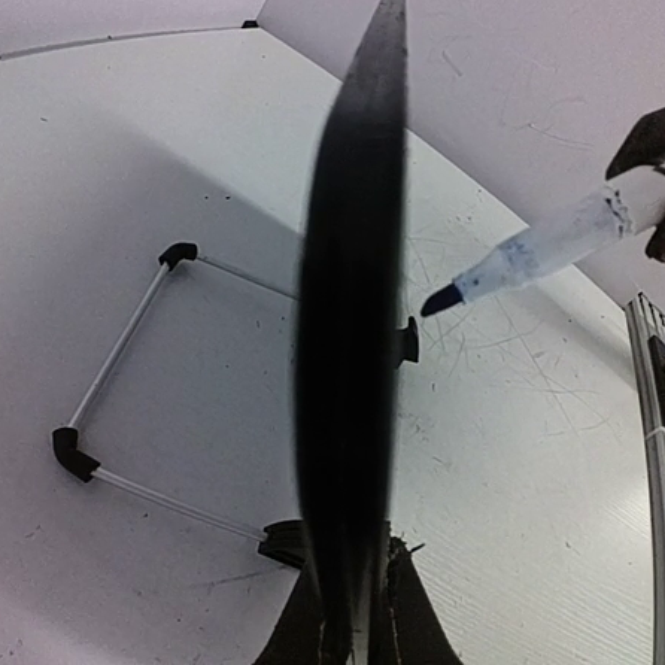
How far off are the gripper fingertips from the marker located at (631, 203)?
8.2 cm
